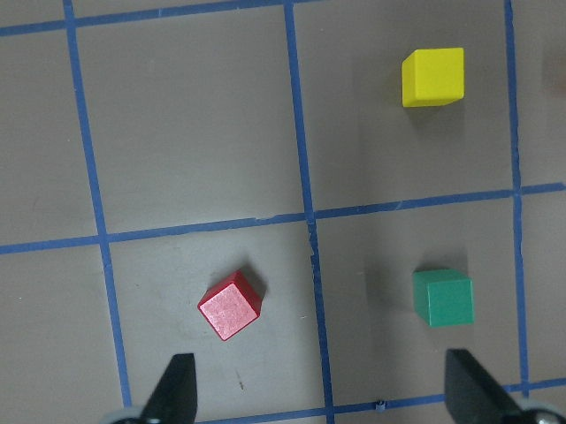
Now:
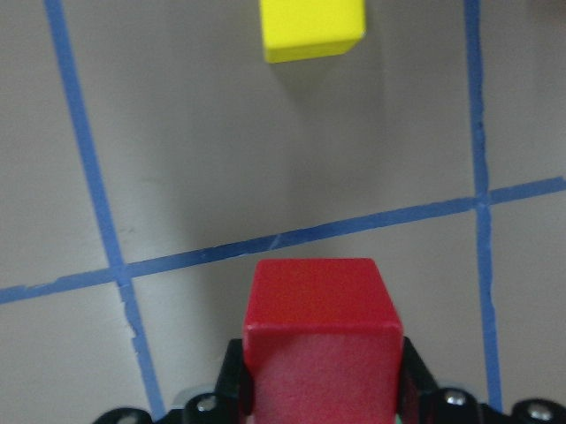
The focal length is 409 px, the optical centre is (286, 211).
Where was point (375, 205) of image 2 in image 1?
[457, 189]
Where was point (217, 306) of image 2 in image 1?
[362, 241]
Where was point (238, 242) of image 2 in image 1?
[378, 204]
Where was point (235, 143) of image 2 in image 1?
[383, 148]
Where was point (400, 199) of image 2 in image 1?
[470, 187]
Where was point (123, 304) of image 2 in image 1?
[309, 234]
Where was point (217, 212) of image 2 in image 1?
[369, 185]
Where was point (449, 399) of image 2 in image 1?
on the gripper
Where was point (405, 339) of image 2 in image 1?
on the gripper
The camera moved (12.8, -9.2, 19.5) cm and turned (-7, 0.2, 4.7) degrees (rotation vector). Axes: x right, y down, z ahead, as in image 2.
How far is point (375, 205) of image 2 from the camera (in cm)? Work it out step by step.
Match in image 1: (457, 189)
Lens distortion: small
With the camera's turn undone = (457, 189) rotated by (7, -0.2, -4.7) degrees = (454, 124)
Disparity in y = 124 − 205 = -81 px
Pixels from centre = 124 − 211 = -87 px
Depth = (focal length × move down − pixels from centre × move ahead) ÷ disparity = (409 × (-9.2) − (-87) × 19.5) ÷ (-81) = (-3762.8 − (-1696.5)) ÷ (-81) = -2066.3 ÷ (-81) = 25.5 cm
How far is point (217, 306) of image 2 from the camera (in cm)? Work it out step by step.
Match in image 1: (362, 241)
Lens distortion: small
With the camera's turn undone = (362, 241) rotated by (7, -0.2, -4.7) degrees = (361, 185)
Disparity in x = 361 − 217 = 144 px
Pixels from centre = 361 − 286 = 75 px
Depth = (focal length × move right − pixels from centre × move ahead) ÷ disparity = (409 × 12.8 − 75 × 19.5) ÷ 144 = (5235.2 − 1462.5) ÷ 144 = 3772.7 ÷ 144 = 26.2 cm
